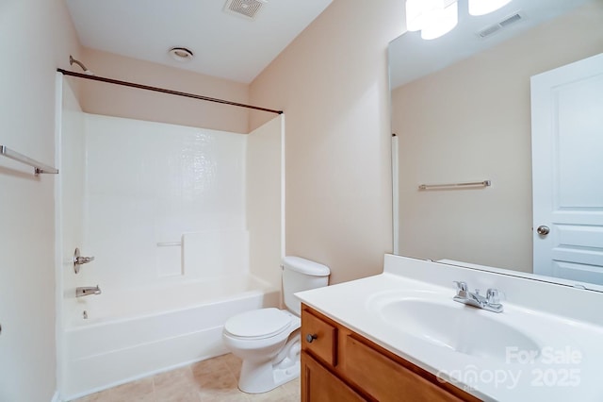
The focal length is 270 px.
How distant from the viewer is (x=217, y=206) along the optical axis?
9.57ft

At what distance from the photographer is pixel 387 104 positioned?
56.1 inches

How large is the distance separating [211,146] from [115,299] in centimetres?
166

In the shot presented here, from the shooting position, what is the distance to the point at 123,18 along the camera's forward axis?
1987mm

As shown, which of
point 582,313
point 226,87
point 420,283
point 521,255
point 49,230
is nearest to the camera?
point 582,313

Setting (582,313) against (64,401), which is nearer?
(582,313)

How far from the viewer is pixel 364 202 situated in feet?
5.10

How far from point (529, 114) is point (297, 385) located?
187 cm

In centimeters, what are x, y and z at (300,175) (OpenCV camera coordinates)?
(-1, -20, 211)

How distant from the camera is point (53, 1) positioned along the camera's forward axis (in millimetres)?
1511

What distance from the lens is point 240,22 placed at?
2021 mm

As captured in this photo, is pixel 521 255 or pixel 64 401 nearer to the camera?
pixel 521 255

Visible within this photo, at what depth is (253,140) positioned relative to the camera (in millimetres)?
2895

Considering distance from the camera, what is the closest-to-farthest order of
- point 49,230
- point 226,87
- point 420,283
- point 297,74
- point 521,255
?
point 521,255
point 420,283
point 49,230
point 297,74
point 226,87

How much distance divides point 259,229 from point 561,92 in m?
2.35

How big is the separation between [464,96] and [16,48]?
1.80m

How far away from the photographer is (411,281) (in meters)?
1.26

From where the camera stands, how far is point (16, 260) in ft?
3.38

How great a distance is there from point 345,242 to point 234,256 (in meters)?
1.63

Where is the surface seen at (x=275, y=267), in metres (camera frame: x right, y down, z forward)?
(-0.23, 0.59, 2.42)

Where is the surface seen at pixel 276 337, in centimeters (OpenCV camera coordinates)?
(-15, 80, 159)

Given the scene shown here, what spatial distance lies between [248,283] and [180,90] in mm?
2120

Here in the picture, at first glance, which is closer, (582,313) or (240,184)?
(582,313)
